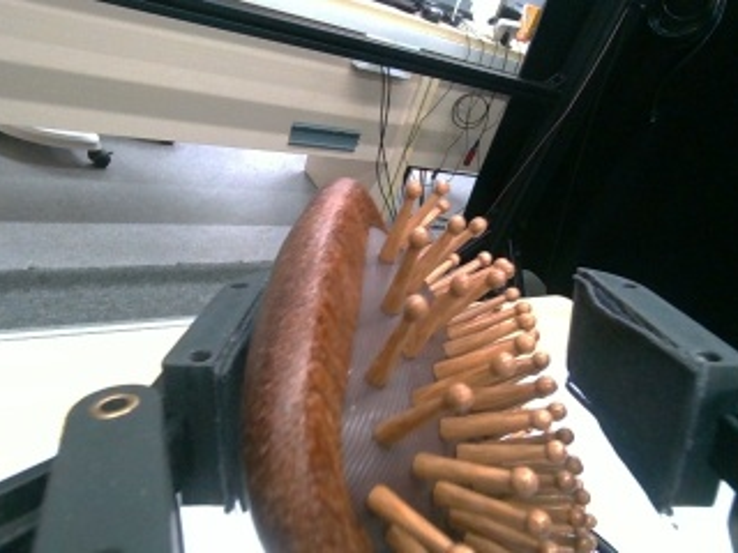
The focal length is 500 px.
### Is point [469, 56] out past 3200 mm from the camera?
nope

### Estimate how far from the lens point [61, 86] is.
about 107 cm

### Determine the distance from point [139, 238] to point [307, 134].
about 55 cm

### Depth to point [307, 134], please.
about 139 cm

